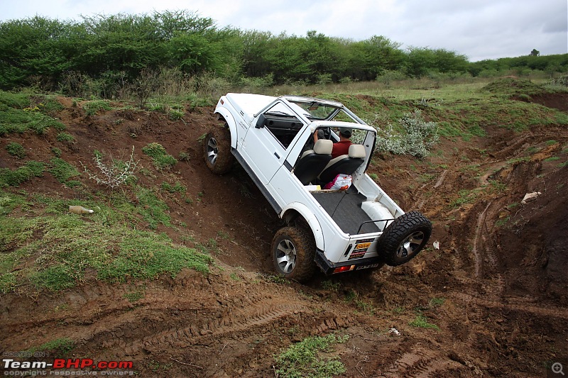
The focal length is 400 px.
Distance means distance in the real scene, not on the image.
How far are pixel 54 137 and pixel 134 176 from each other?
1.73 metres

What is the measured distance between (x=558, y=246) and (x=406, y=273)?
2302mm

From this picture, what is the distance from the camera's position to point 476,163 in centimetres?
1245

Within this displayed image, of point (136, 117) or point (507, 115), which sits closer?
point (136, 117)

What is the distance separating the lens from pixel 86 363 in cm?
366

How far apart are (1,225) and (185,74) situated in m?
10.1

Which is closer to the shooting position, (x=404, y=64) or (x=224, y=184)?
(x=224, y=184)

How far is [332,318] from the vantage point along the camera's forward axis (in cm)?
512

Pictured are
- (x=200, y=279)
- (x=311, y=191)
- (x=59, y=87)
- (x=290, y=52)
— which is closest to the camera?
(x=200, y=279)

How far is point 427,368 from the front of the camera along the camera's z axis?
4.29 m

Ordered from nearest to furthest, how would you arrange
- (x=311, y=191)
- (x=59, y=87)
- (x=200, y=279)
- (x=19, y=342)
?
(x=19, y=342) → (x=200, y=279) → (x=311, y=191) → (x=59, y=87)

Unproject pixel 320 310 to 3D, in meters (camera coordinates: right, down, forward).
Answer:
(0.48, 1.59, 5.27)

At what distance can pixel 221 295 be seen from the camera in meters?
4.91

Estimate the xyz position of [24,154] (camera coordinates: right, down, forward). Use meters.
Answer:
(-4.22, -0.57, 6.52)

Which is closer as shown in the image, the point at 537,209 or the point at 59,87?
the point at 537,209

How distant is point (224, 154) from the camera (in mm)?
7816

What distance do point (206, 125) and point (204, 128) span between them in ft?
0.40

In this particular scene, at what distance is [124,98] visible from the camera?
35.6 feet

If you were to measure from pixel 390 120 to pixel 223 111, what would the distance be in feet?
25.9

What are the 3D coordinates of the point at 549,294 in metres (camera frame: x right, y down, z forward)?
(3.69, 1.47, 5.59)

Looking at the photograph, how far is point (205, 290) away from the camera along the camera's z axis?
192 inches

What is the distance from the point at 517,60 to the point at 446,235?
45.1 m

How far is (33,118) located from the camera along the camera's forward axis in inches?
292
